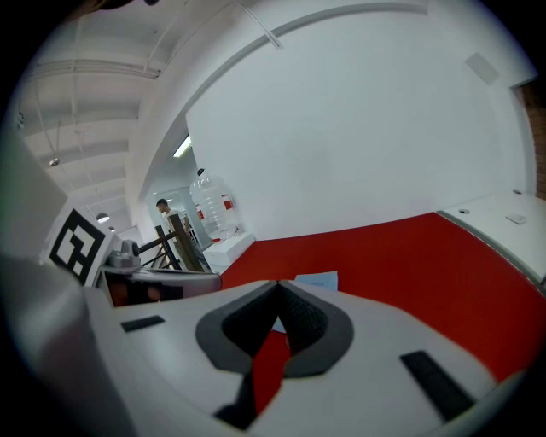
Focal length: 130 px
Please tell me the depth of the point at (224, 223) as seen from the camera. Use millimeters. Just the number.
857
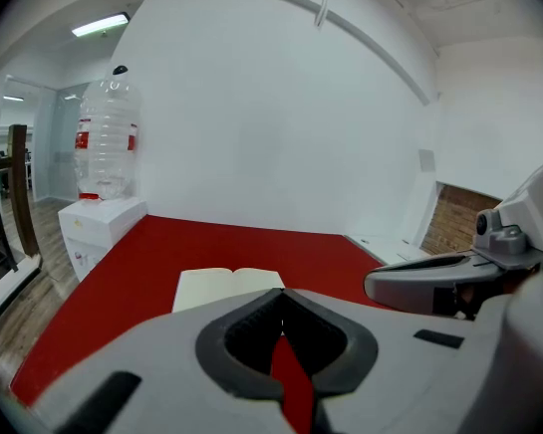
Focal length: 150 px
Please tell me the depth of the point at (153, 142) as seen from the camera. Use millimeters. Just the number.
544
